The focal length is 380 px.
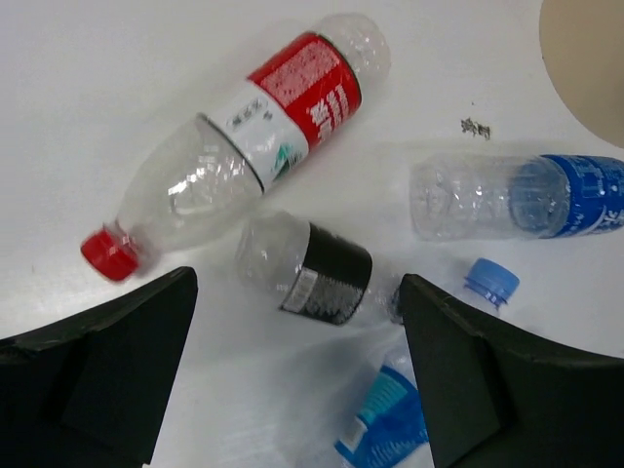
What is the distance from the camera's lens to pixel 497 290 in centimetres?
26.3

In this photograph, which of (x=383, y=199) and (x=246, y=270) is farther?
(x=383, y=199)

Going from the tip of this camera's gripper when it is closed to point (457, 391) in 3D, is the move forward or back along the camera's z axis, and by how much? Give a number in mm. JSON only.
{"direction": "back", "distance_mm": 57}

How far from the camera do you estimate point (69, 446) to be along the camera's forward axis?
0.254 feet

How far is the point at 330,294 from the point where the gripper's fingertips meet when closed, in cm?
7.8

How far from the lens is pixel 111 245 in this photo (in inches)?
8.44

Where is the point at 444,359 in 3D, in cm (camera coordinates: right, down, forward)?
(3.5, 3.3, 10.2)

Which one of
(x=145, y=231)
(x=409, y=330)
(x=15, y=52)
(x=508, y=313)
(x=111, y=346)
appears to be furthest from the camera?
(x=508, y=313)

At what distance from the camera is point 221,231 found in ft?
0.868

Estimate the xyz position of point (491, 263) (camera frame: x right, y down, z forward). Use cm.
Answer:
(12.5, 1.8, 26.6)

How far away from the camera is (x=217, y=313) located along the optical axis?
0.265 meters

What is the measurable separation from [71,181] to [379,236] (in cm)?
21.9

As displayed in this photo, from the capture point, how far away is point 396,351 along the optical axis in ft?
0.965

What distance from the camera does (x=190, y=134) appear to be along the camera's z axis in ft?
0.720

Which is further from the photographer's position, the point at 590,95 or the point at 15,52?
the point at 590,95

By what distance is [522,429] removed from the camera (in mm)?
65

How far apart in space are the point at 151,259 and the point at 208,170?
0.267ft

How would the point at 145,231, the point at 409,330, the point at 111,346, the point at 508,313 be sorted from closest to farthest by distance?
the point at 111,346
the point at 409,330
the point at 145,231
the point at 508,313

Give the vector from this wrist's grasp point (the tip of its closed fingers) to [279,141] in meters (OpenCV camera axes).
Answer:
(-0.013, -0.073, 0.076)

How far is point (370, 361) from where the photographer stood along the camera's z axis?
0.288 metres

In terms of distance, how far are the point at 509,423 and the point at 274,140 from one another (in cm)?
18.9

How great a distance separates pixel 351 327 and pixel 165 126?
0.197 m

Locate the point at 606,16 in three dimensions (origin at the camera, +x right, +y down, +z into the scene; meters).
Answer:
(0.249, -0.187, 0.321)

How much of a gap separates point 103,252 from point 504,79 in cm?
34.6

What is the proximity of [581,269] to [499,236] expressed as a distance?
0.091 m

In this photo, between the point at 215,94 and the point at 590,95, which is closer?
the point at 215,94

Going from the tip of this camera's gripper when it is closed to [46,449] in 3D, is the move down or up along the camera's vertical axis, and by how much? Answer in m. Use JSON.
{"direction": "down", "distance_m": 0.024}
